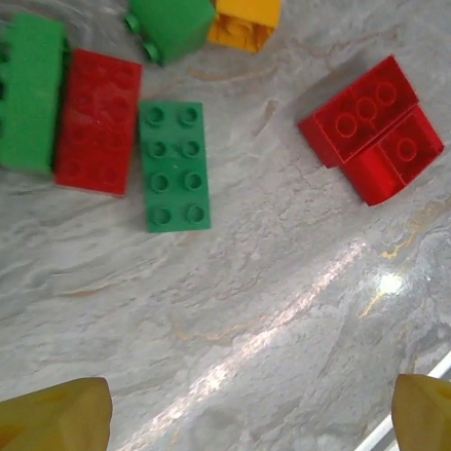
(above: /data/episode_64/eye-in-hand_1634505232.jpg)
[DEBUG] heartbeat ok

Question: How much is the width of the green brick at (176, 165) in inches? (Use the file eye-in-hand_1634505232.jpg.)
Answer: 1.2 inches.

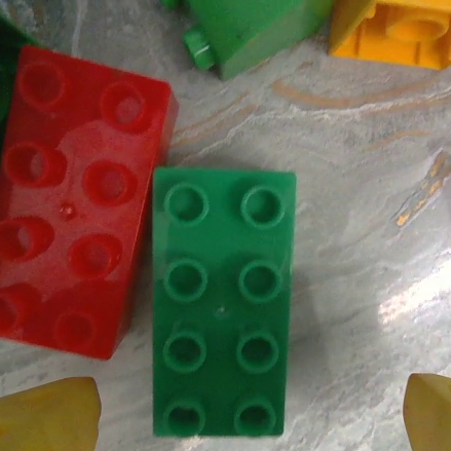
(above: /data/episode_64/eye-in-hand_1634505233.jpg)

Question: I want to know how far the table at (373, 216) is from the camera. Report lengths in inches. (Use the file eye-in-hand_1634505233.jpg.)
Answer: 4.4 inches.

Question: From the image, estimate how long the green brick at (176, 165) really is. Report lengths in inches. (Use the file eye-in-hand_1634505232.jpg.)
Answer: 2.5 inches.

